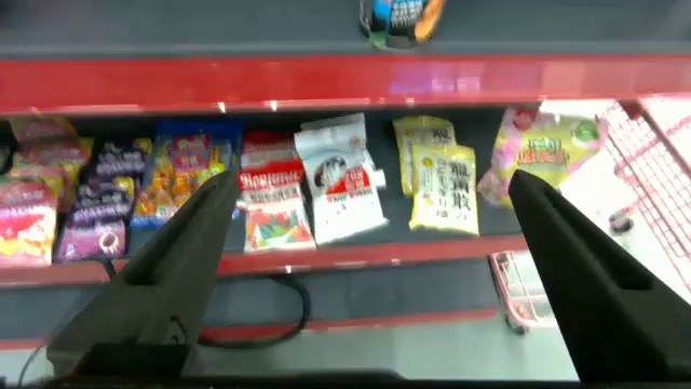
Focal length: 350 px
Question: Between the surface at [593, 133] and the surface at [313, 277], which is nearer the lens? Tell me briefly.
Answer: That's the surface at [593, 133].

Question: What's the additional depth of the surface at [675, 258] compared with the surface at [429, 99]? Roughly is fine. Tell me briefly.
Answer: Just about 0.82 m.

Question: how far away is the surface at [159, 195] from the camera in this shot
Roughly is fine. Tell me briefly.
Answer: 0.64 m from the camera.

Question: depth from camera for the surface at [307, 344]
Roughly is fine. Tell me briefly.
Answer: About 1.00 m.

Question: What distance is the surface at [139, 136] from the camera at? Roughly is fine. Tell me briefly.
Answer: About 0.73 m.

